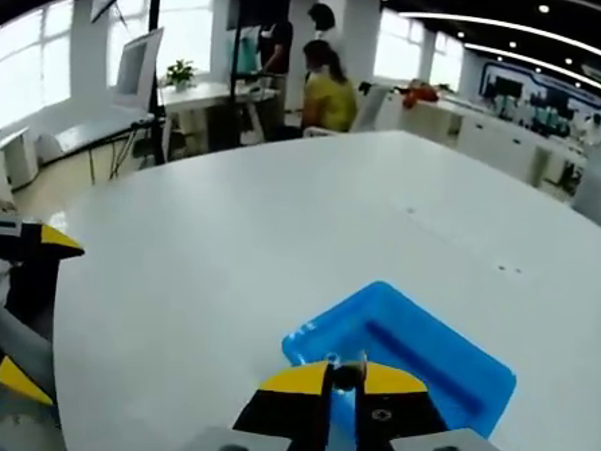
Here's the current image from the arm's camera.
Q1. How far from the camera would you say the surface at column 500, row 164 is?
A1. Somewhere near 195.9 cm.

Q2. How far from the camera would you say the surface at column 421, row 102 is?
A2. Somewhere near 255.4 cm.

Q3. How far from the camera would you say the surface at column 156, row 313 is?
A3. Somewhere near 28.2 cm.

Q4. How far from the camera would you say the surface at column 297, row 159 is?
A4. Somewhere near 69.7 cm.

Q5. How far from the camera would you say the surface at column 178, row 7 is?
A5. Somewhere near 285.3 cm.

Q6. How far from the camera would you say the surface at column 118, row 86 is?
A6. Somewhere near 73.0 cm.

